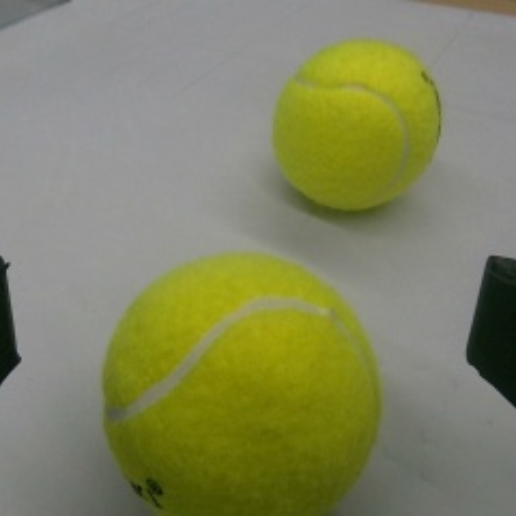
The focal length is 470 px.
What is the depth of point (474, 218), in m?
0.20
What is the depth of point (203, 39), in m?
0.34
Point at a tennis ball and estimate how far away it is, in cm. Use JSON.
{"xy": [241, 375], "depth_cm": 8.5}
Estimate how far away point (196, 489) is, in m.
0.09
